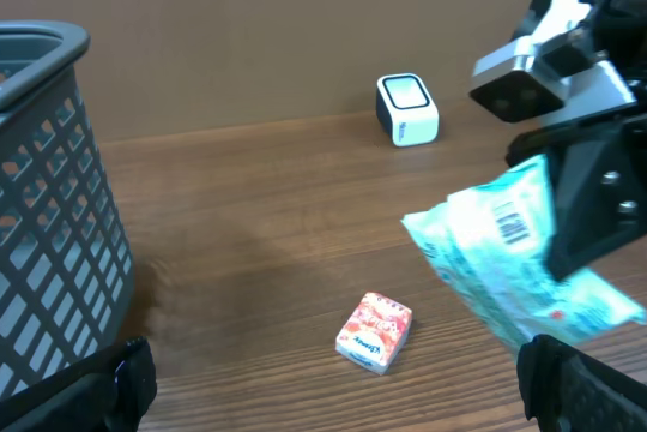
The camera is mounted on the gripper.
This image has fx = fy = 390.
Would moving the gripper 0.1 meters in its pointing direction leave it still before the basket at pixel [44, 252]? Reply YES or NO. YES
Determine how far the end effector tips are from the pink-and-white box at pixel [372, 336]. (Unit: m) approx. 0.315 meters
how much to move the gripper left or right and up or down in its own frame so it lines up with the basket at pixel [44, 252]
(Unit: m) left: 0.214 meters, down: 0.072 meters
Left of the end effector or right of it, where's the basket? left
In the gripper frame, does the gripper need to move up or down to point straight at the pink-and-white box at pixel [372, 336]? down
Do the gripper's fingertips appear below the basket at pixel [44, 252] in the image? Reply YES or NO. YES
